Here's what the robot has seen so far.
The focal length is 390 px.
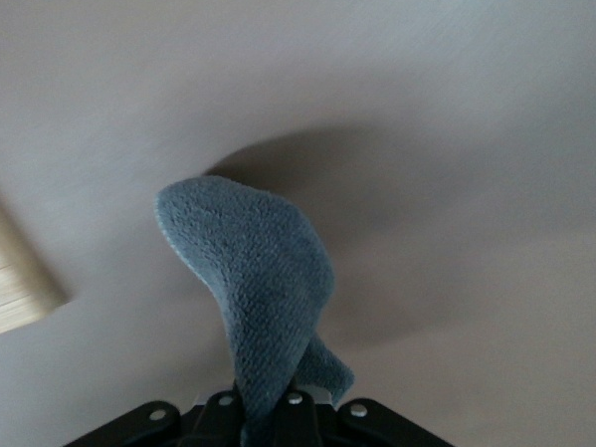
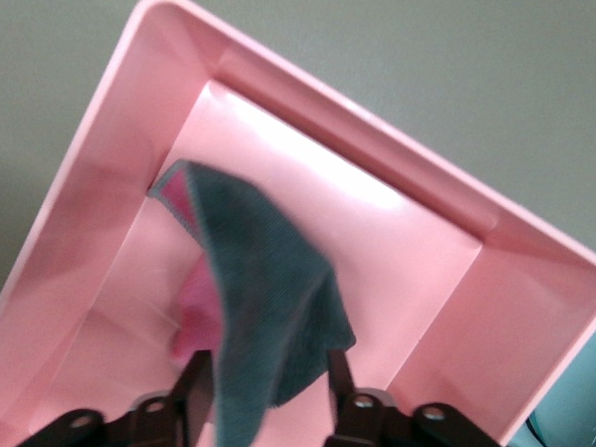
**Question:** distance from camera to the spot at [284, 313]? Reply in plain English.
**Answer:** The spot at [284, 313] is at a depth of 22.8 centimeters.

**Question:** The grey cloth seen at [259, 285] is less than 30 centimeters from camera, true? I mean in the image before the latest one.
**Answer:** Yes.

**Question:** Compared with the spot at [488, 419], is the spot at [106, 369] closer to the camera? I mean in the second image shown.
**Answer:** No.

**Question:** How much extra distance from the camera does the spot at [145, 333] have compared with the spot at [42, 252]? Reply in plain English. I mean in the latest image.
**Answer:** The distance from the camera to the spot at [145, 333] minus the distance to the spot at [42, 252] comes out to 10.0 centimeters.

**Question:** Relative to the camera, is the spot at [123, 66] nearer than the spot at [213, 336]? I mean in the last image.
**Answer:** Yes.

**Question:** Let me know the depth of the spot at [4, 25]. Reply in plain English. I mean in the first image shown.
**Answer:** Relative to the camera, the spot at [4, 25] sits at a depth of 19.8 centimeters.

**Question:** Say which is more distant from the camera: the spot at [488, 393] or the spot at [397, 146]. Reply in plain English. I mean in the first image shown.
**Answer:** Between the spot at [488, 393] and the spot at [397, 146], the more distant from the lens is the spot at [488, 393].

